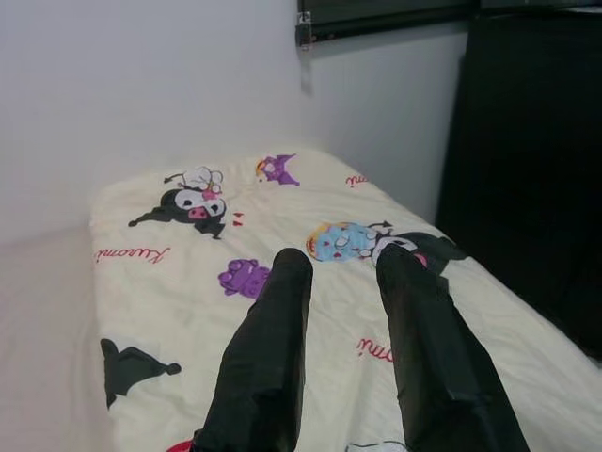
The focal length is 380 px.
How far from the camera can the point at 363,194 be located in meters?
0.88

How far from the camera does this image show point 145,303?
628 millimetres

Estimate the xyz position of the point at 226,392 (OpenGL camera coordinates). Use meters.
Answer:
(-0.013, -0.028, -0.065)

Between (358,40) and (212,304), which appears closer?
(212,304)

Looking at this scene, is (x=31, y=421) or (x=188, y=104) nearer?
(x=31, y=421)

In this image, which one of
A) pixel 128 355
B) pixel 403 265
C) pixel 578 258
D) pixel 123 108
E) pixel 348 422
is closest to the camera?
pixel 403 265

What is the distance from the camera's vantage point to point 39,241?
2.869 ft

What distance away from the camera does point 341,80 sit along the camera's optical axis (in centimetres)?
101.1

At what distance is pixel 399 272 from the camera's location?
9.4 cm

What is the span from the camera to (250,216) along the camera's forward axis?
85.8 cm

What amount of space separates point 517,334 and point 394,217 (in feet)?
1.08

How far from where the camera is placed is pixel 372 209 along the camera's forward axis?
83.7 centimetres

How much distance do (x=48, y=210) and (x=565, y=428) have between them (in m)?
1.02

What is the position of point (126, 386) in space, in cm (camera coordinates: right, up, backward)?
(-23.3, -21.3, -50.3)

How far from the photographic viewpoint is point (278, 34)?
88.8 centimetres

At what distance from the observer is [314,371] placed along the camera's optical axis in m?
0.52

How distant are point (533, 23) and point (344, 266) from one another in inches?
30.13

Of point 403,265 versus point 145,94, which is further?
point 145,94

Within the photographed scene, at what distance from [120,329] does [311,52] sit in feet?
2.45

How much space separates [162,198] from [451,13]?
901mm

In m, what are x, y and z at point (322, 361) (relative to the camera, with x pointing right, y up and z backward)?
(0.026, -0.188, -0.529)

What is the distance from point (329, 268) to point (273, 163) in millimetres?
395

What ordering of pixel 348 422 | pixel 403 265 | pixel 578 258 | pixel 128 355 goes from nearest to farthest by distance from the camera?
1. pixel 403 265
2. pixel 348 422
3. pixel 128 355
4. pixel 578 258
